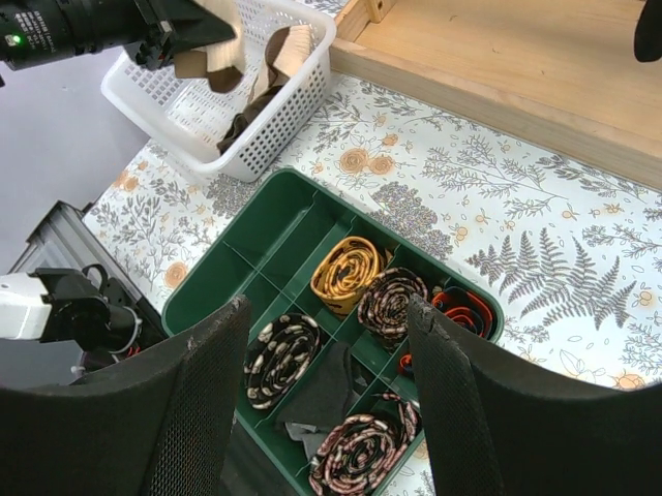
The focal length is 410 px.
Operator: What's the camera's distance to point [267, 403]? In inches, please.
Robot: 15.8 inches.
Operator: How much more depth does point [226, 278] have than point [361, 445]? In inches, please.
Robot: 5.7 inches.
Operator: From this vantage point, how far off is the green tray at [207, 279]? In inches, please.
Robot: 19.4 inches.
